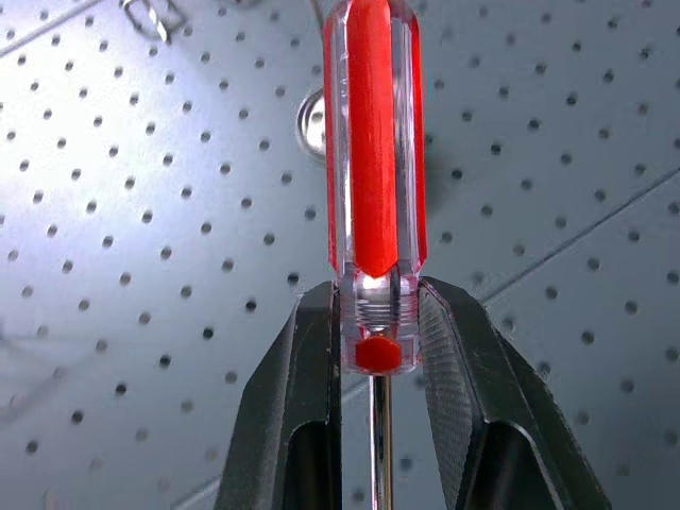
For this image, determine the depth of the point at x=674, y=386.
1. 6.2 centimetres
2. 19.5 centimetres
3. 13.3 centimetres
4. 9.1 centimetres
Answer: 2
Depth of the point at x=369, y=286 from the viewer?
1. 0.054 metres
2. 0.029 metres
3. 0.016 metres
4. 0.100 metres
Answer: 4
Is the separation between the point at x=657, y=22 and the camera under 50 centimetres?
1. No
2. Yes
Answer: 2
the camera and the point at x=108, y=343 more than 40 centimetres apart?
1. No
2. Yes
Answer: 1
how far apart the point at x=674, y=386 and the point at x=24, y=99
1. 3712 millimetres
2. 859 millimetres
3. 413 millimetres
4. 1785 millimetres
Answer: 3
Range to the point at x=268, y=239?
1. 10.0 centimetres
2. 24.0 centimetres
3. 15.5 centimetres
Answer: 2
